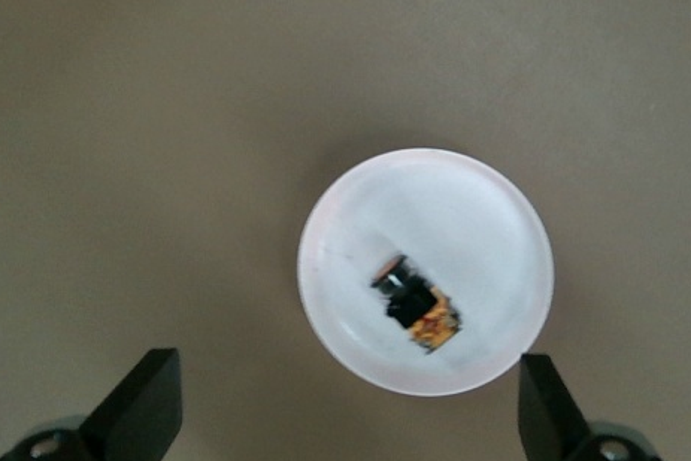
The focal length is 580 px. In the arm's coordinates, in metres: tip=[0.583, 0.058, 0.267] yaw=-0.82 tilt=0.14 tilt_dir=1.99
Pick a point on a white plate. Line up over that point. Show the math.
White plate: at (435, 206)
Spot straight below the gripper: (421, 213)
Gap right in the picture ≈ 0.010 m
Gap up in the picture ≈ 0.006 m
Picture right, in the arm's axes = (cos(yaw), sin(yaw)) = (cos(-0.82), sin(-0.82)) = (0.682, -0.731)
Picture up, in the arm's axes = (-sin(yaw), cos(yaw)) = (0.731, 0.682)
Move = gap right * picture right + gap up * picture up = 0.010 * (0.682, -0.731) + 0.006 * (0.731, 0.682) = (0.011, -0.003) m
New position = tip + move = (0.583, 0.058) + (0.011, -0.003) = (0.594, 0.055) m
Length of the move = sqrt(0.011^2 + (-0.003)^2) = 0.011 m
Already lined up (within 0.02 m)? 0.011 < 0.02, so yes
